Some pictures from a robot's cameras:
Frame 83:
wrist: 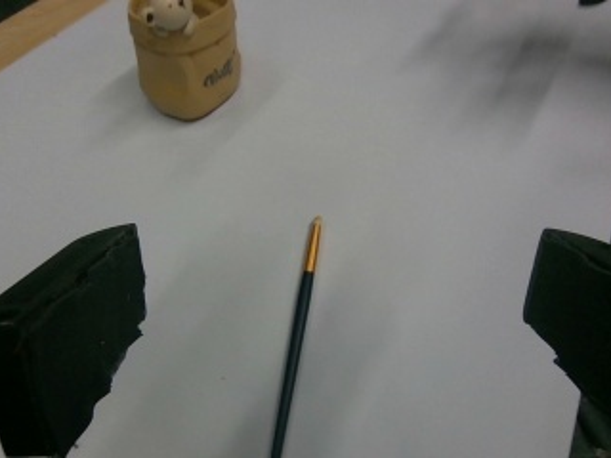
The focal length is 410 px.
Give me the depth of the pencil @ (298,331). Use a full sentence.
The distance from the camera to the pencil @ (298,331) is 9.4 inches.
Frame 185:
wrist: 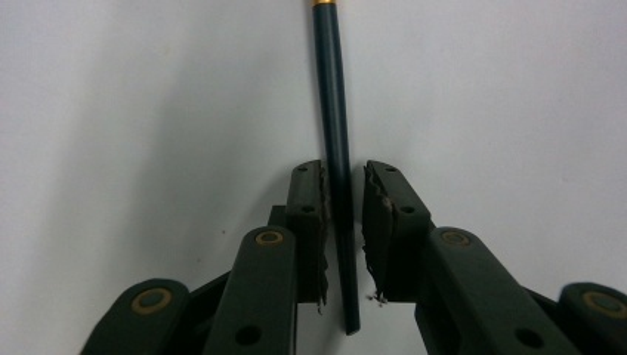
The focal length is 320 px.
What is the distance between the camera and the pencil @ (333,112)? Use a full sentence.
In camera coordinates, the pencil @ (333,112) has a depth of 3.9 inches.
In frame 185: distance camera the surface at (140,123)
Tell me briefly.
The camera depth at the surface at (140,123) is 4.1 inches.
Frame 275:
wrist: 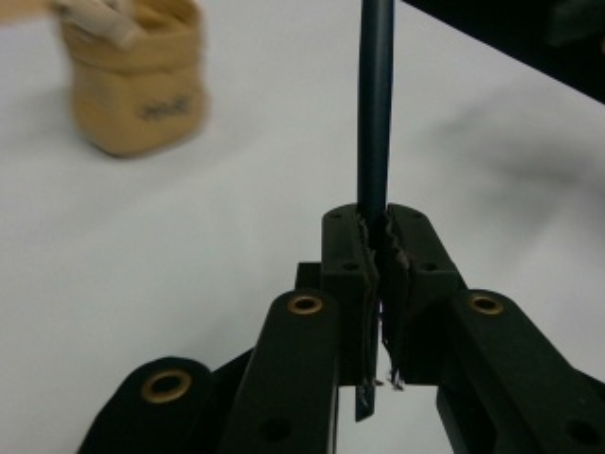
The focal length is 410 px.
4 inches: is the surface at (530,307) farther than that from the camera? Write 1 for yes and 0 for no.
1
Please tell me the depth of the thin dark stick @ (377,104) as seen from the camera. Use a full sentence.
The range from the camera to the thin dark stick @ (377,104) is 3.5 inches.
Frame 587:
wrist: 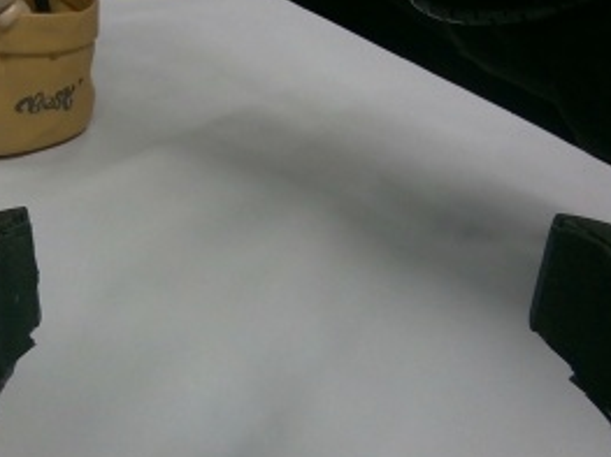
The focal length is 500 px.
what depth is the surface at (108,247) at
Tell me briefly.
The surface at (108,247) is at a depth of 8.8 inches.
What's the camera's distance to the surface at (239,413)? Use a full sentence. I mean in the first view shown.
Relative to the camera, the surface at (239,413) sits at a depth of 8.5 inches.
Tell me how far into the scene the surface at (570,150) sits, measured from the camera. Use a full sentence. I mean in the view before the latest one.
The camera sees the surface at (570,150) at a depth of 14.1 inches.
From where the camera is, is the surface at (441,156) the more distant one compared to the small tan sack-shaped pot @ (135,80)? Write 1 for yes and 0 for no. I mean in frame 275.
1
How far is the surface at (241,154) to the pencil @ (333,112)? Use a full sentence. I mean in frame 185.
A string stretched from the surface at (241,154) to the pencil @ (333,112) would measure 1.3 inches.
